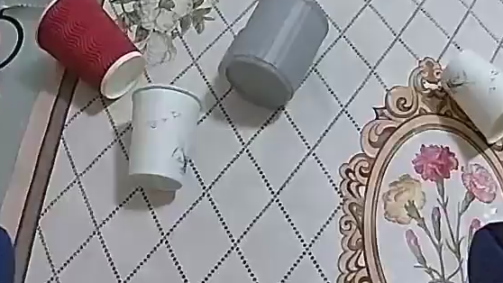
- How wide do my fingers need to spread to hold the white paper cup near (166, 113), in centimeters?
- 5.8cm
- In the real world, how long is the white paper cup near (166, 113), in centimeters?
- 10.2cm
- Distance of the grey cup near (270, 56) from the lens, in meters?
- 0.547m
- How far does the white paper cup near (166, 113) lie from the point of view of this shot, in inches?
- 20.7in
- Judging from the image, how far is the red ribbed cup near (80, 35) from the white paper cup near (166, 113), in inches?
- 5.4in
